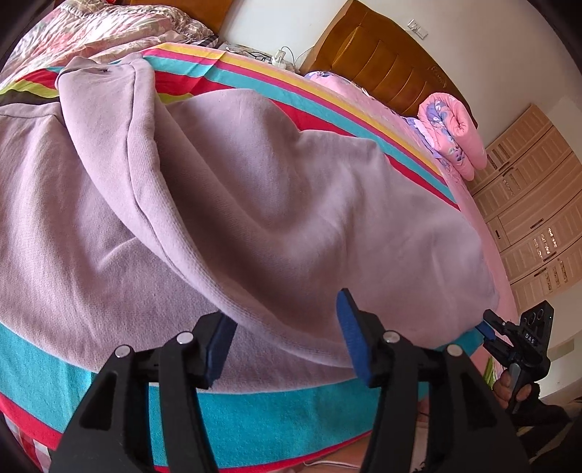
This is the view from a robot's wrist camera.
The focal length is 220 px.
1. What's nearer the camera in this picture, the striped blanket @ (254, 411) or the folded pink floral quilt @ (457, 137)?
The closer one is the striped blanket.
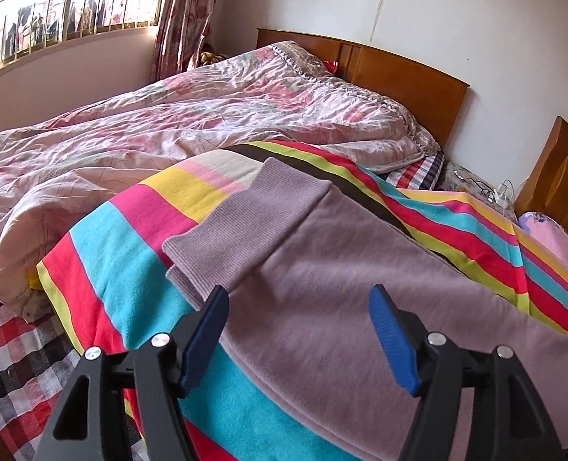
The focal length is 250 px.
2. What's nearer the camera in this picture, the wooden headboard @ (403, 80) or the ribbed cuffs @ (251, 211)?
The closer one is the ribbed cuffs.
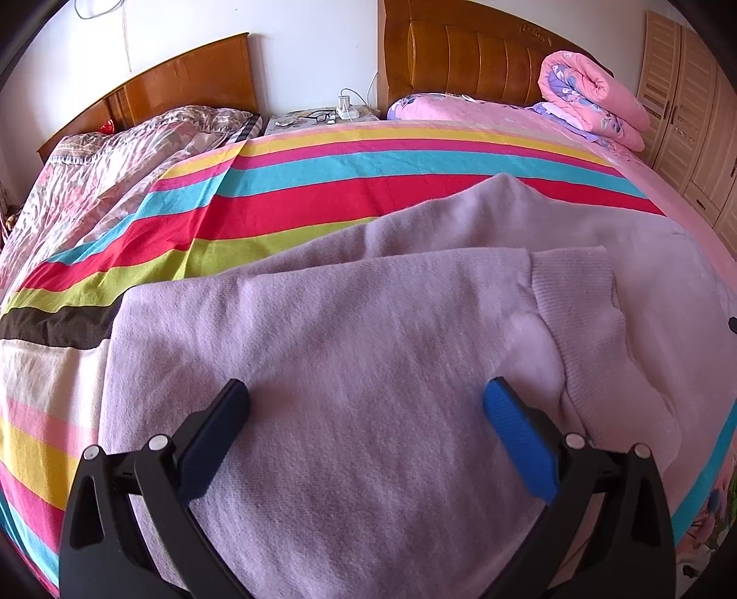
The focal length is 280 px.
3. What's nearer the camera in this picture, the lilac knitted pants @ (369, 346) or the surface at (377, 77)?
The closer one is the lilac knitted pants @ (369, 346).
